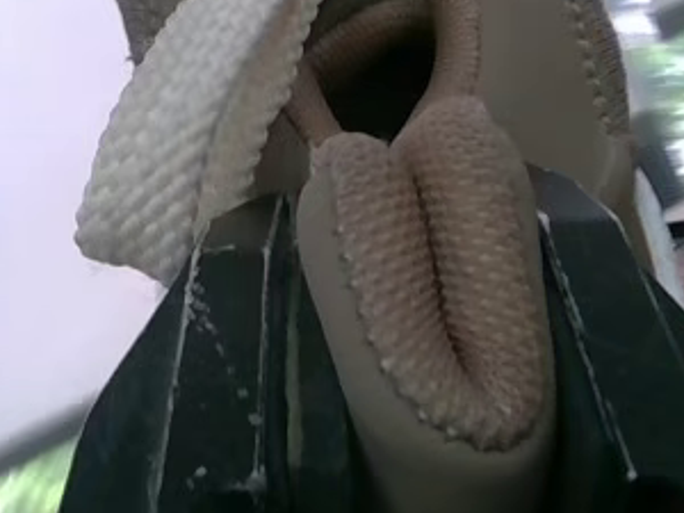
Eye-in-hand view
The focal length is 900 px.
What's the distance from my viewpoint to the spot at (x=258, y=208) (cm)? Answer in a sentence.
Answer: From the viewpoint of this photo, the spot at (x=258, y=208) is 8.5 cm away.
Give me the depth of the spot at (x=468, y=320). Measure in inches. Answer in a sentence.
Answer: The spot at (x=468, y=320) lies at roughly 2.6 in from the camera.
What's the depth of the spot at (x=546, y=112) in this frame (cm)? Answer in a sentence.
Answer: The camera is separated from the spot at (x=546, y=112) by 10.4 cm.
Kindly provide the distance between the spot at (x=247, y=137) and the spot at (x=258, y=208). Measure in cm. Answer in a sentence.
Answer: The spot at (x=258, y=208) lies at a distance from the spot at (x=247, y=137) of about 0.8 cm.
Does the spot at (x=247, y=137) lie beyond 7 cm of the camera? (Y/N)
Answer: Y
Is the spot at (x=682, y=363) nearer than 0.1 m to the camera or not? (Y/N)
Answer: Y
